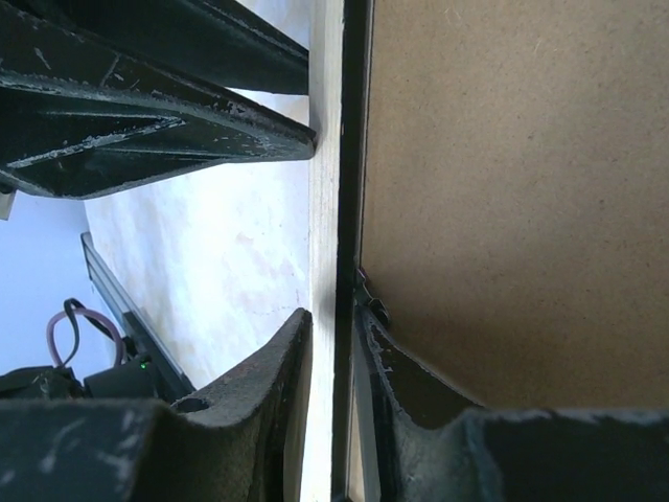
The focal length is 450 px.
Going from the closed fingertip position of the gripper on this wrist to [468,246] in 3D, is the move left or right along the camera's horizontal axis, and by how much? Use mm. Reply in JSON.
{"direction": "right", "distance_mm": 33}

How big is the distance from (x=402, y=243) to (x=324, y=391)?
70 mm

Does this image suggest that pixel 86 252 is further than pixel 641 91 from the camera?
Yes

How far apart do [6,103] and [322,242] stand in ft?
0.296

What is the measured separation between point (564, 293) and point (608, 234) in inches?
0.62

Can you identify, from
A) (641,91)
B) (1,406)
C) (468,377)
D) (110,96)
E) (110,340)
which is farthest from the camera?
(110,340)

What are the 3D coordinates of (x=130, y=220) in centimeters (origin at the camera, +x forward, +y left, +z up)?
(41.5, 18.6, 2.8)

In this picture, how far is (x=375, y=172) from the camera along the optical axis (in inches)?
5.09

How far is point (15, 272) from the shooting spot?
0.622 metres

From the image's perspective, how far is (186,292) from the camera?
0.337 m

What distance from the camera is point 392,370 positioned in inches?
3.63

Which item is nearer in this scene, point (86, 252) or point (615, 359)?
point (615, 359)

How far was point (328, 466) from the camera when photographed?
0.180m

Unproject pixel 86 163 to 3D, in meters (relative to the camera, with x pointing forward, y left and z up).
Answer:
(0.136, 0.074, 0.026)

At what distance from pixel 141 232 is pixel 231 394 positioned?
352 mm

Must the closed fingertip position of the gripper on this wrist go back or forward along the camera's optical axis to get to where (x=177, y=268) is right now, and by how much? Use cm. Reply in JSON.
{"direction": "forward", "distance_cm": 19.2}

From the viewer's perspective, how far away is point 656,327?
80 mm

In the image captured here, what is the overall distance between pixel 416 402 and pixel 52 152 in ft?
0.365

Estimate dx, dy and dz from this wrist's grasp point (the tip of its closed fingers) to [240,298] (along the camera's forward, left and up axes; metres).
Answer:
(0.111, 0.053, -0.006)

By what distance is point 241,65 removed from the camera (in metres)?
0.134

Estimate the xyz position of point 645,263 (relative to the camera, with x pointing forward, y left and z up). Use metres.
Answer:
(0.079, -0.056, -0.002)

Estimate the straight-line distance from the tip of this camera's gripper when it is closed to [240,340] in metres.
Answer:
0.143

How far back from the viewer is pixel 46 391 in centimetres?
38.2

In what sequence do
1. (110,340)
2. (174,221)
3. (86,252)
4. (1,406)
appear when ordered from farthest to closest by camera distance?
(86,252)
(110,340)
(174,221)
(1,406)

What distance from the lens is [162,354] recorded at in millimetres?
442

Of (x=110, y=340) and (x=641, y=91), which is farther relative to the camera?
(x=110, y=340)

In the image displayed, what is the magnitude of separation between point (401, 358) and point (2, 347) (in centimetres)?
73.9
